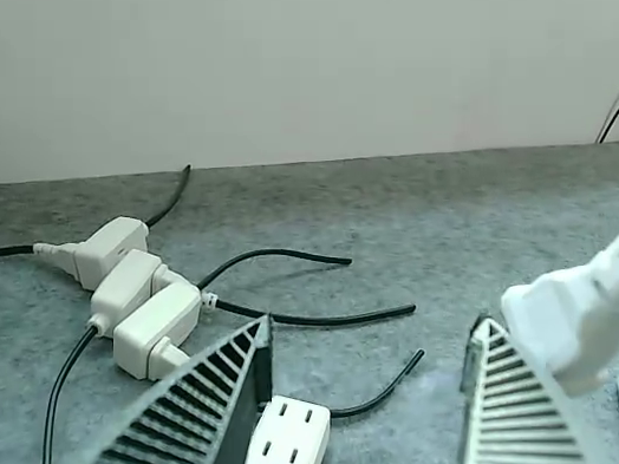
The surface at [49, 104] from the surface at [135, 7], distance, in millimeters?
Roughly 99 millimeters.
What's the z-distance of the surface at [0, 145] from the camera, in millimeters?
Roughly 409 millimeters.
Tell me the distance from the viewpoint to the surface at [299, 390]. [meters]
Roughly 0.275 meters.
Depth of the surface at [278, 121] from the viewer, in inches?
Roughly 19.3 inches.
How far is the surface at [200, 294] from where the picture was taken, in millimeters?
Roughly 291 millimeters.
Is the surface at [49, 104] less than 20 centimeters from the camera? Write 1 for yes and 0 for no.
0
